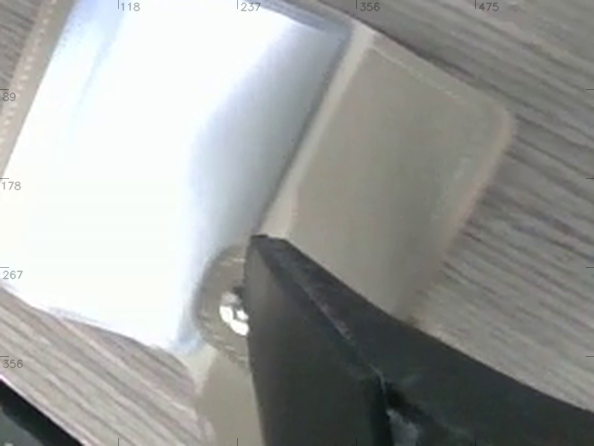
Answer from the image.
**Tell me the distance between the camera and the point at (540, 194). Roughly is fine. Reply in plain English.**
The point at (540, 194) sits about 237 mm away.

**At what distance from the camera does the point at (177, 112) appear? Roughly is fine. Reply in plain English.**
230 mm.

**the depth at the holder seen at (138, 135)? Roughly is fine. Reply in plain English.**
The camera is 230 mm from the holder seen at (138, 135).

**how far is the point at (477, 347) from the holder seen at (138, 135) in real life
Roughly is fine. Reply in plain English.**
About 97 mm.

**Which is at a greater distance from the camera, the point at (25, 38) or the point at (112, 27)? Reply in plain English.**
The point at (25, 38) is further away.

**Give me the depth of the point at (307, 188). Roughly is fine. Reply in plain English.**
That's 251 mm.

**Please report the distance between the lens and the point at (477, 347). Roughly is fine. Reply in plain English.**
Depth: 246 mm.

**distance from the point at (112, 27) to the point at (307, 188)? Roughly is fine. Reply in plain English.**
About 66 mm apart.

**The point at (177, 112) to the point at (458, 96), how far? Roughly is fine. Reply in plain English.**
About 67 mm apart.

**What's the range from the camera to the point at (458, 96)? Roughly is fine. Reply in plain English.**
About 238 mm.

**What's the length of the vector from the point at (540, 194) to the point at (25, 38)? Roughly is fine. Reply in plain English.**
Roughly 145 mm.

